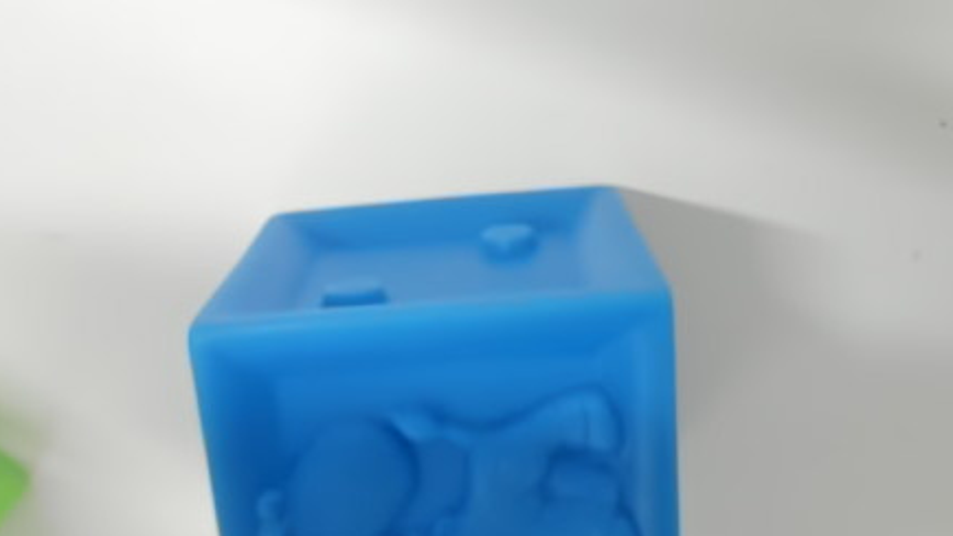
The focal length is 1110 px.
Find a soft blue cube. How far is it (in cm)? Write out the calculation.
Position in the image: (435, 378)
Edge pixels: (212, 476), (674, 440)
Size in pixels = √((674 − 212)² + (476 − 440)²) = 463 px
Real size ≈ 5.2 cm
Depth = focal length × real size ÷ size in pixels = 1110 × 5.2 ÷ 463 = 12.5 cm
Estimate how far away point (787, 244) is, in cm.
17.2
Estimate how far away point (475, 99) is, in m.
0.166
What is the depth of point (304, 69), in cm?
16.4
